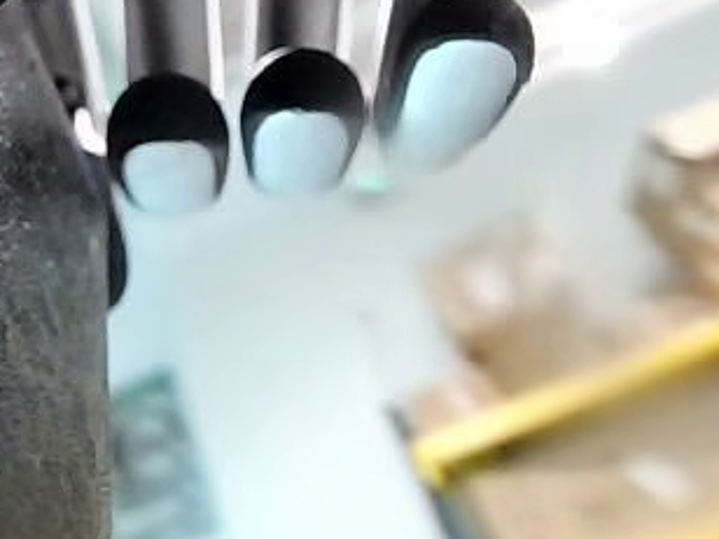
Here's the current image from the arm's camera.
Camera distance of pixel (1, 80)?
roughly 7 cm

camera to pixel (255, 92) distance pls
roughly 12 cm

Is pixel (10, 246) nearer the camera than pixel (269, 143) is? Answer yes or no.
yes

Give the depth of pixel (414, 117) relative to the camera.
roughly 11 cm

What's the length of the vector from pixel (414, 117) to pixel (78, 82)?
roughly 6 cm

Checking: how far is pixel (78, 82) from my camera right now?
roughly 11 cm

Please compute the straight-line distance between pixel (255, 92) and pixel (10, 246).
roughly 6 cm

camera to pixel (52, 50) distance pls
roughly 10 cm

